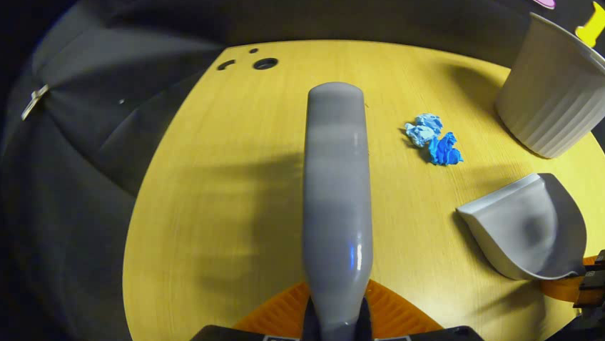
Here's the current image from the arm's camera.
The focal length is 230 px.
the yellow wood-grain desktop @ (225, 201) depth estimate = 0.259 metres
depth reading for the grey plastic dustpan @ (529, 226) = 0.172 metres
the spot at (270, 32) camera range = 0.436 metres
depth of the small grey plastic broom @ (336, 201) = 0.105 metres
